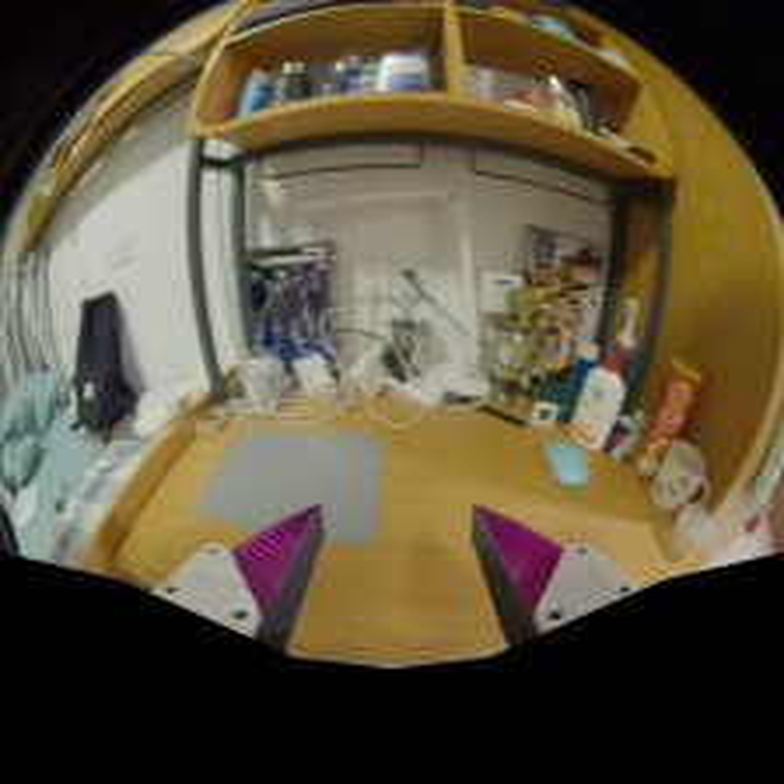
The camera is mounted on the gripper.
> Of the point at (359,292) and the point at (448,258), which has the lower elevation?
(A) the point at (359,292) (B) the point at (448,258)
A
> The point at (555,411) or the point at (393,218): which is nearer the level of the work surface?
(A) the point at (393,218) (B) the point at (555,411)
B
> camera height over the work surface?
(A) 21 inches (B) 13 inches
B
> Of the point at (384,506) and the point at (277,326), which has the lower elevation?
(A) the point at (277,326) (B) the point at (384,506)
B
